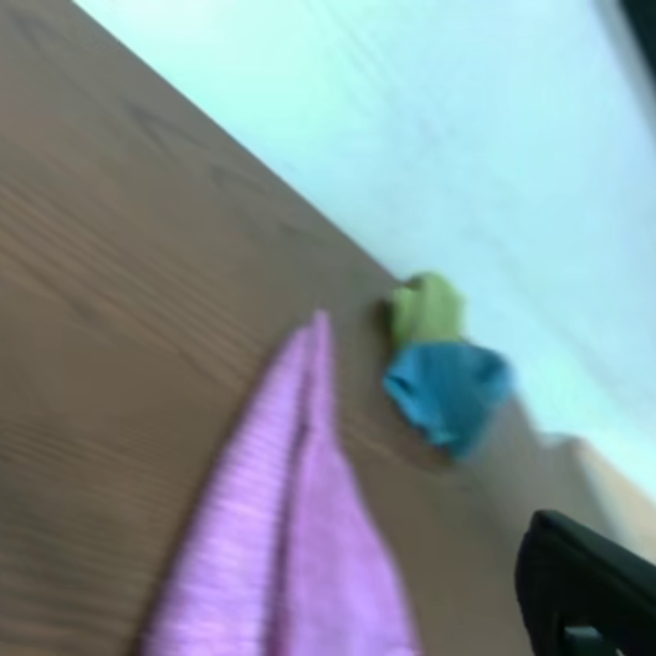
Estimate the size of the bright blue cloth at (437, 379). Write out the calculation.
Real span ≈ 11.7 cm
Edges: (400, 353), (490, 416)
Span in pixels = √((490 - 400)² + (416 - 353)²) = 110 px
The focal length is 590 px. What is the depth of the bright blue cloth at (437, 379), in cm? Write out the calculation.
Depth = focal length · real span / span in pixels = 590 · 11.7 / 110 = 62.8 cm
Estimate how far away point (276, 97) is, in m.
0.635
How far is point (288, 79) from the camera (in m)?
0.621
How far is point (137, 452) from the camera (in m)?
0.305
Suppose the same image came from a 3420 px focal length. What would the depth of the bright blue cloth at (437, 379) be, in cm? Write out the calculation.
Depth = focal length · real span / span in pixels = 3420 · 11.7 / 110 = 363.8 cm
